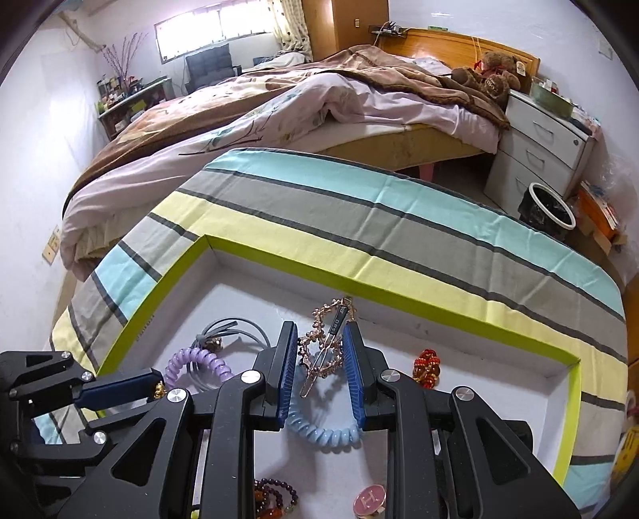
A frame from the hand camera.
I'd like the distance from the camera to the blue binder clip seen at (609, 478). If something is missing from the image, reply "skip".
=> skip
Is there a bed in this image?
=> Yes
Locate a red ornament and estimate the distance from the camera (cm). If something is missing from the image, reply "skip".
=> (427, 367), 11.8 centimeters
